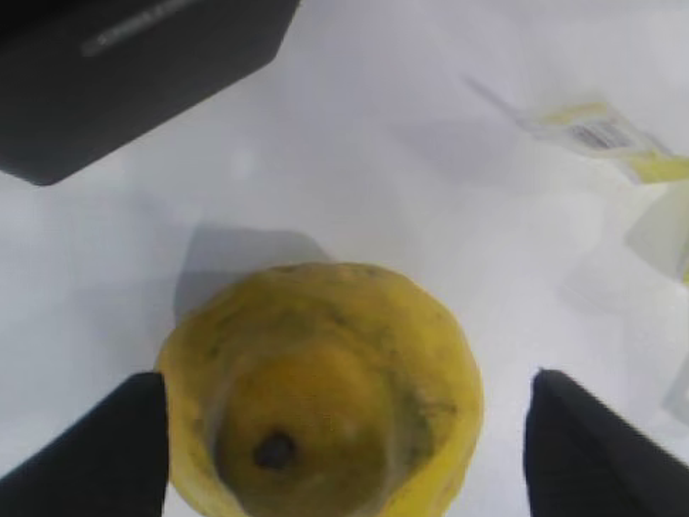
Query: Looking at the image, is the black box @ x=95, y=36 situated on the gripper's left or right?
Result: Left.
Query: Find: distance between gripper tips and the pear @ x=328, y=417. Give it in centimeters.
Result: ~1.3 cm.
